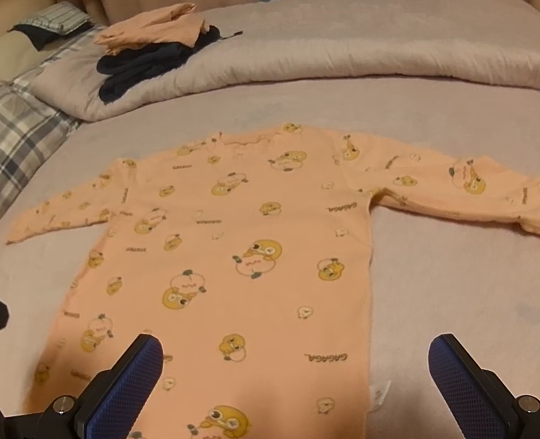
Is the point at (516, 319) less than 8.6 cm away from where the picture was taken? no
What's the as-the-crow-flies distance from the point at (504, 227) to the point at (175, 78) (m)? Around 0.681 m.
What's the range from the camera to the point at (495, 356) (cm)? Its depth is about 18.1 cm.
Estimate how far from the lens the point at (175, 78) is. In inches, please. Roughly 26.0 in.
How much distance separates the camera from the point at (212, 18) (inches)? The depth is 38.0 in.
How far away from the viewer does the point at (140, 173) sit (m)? The camera is 0.486 m from the point at (140, 173).
